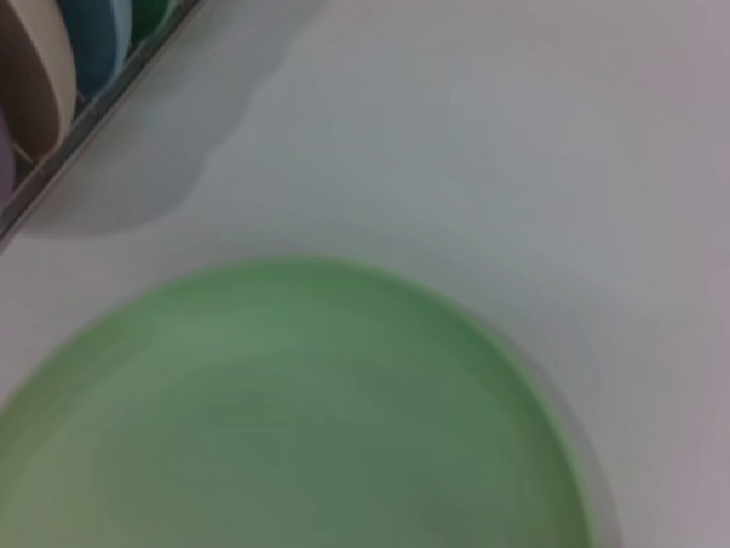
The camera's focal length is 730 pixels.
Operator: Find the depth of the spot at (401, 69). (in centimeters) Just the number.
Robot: 32.3
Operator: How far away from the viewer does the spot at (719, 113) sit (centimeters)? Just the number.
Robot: 27.9
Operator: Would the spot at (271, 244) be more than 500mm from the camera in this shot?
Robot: No
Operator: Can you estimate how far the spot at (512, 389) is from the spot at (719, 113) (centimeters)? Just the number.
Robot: 13.8
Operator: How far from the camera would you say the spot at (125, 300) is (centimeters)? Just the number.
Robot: 28.7
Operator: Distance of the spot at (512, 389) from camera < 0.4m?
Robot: Yes
